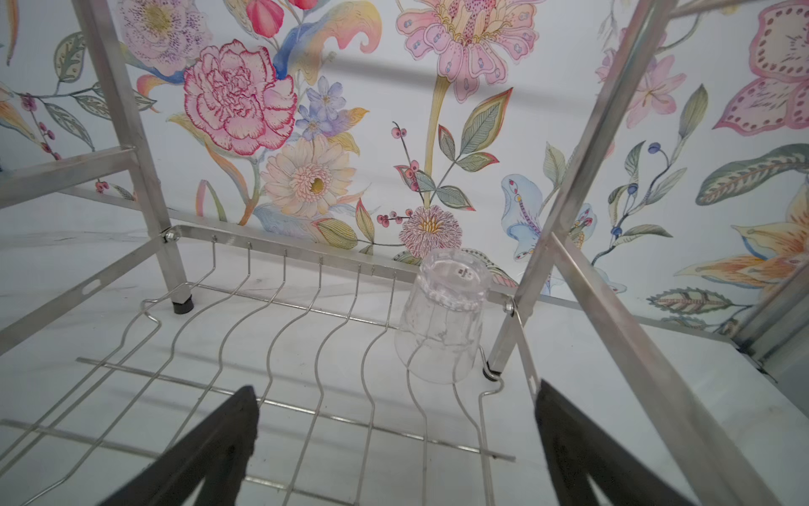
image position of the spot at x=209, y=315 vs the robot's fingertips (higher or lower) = higher
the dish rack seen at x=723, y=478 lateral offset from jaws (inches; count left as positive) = -3.2
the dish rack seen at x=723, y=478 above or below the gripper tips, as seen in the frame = below
